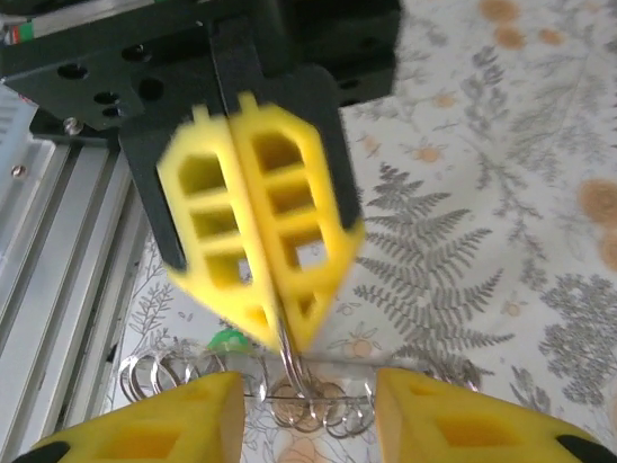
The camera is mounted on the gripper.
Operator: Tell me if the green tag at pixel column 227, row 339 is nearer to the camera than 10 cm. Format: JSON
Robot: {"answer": false}
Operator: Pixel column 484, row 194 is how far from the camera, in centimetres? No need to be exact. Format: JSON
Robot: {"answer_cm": 32}
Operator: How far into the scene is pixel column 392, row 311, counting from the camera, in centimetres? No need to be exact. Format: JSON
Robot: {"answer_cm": 28}
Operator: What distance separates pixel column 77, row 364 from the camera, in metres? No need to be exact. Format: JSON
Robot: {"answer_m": 0.26}
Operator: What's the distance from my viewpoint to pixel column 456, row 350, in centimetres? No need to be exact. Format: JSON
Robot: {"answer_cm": 26}
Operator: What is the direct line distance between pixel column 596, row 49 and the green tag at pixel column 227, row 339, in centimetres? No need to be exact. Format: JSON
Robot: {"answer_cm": 40}
